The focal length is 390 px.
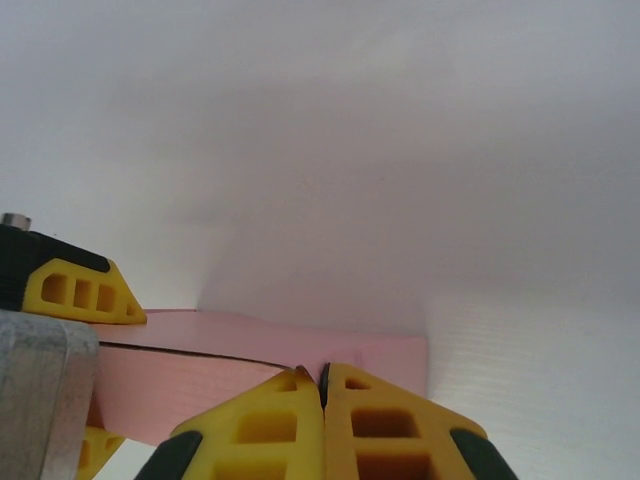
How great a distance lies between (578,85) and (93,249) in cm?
34.5

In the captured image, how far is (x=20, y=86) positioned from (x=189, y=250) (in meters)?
0.299

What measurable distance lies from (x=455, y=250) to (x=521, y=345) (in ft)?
0.178

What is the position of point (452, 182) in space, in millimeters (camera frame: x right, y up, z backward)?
(70, 30, -208)

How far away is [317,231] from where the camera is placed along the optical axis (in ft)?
0.772

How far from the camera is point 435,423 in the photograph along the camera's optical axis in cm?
6.5

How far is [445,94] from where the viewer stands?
218 millimetres

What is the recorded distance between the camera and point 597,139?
18.5 cm

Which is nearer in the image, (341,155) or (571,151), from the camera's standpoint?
(571,151)

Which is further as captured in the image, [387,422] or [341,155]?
[341,155]

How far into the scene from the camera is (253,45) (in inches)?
11.04

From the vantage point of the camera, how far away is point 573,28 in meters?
0.197

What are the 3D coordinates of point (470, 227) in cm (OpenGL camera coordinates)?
(7.7, 0.6, -20.1)

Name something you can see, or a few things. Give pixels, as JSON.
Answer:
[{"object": "paper box", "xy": [300, 345]}]

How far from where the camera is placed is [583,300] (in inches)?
6.94

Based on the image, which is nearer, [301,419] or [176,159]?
[301,419]

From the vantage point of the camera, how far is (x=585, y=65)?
0.192 metres

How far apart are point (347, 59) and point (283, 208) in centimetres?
10.3
